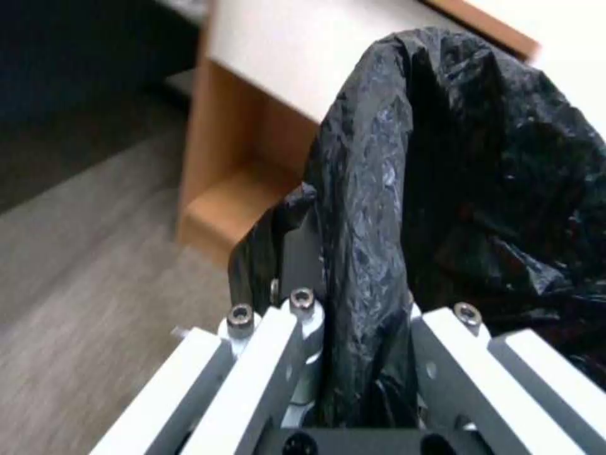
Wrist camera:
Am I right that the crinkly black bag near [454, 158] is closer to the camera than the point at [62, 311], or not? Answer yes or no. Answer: Yes.
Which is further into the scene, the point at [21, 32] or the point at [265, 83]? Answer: The point at [265, 83].
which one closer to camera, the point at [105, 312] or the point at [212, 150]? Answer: The point at [105, 312].
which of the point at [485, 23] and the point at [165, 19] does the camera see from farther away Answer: The point at [165, 19].
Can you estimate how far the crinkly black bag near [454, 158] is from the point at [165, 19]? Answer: Roughly 496mm.
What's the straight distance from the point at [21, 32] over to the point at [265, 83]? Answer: Roughly 260mm.
